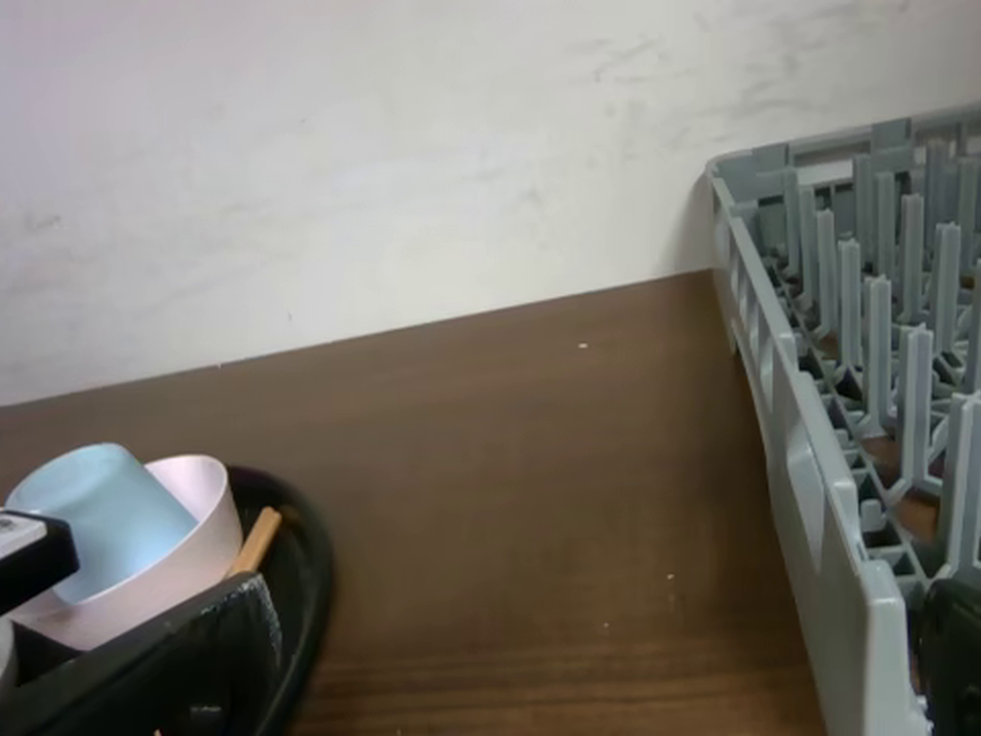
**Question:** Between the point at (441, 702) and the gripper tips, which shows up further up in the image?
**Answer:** the gripper tips

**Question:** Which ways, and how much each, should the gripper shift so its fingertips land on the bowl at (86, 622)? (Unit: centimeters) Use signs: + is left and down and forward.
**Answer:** [24.3, 17.4, 16.3]

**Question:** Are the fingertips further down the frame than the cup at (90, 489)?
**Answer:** yes

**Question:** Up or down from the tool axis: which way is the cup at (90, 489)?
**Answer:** down

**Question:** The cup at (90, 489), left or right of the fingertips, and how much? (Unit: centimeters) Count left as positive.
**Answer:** 24.7

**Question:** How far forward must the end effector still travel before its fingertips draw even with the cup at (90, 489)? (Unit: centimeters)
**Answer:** 19.6

